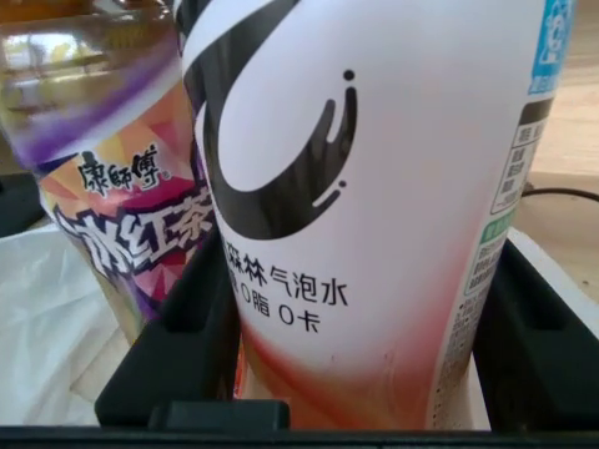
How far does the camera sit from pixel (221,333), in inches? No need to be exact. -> 3
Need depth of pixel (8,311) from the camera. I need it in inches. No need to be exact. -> 8
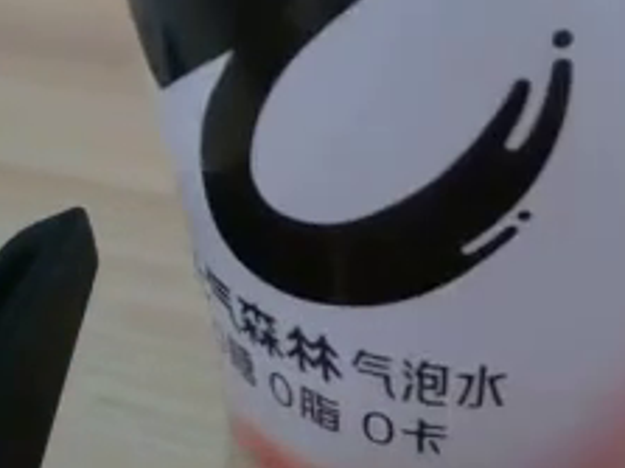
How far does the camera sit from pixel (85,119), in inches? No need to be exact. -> 14
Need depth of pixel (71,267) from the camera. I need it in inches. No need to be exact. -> 4
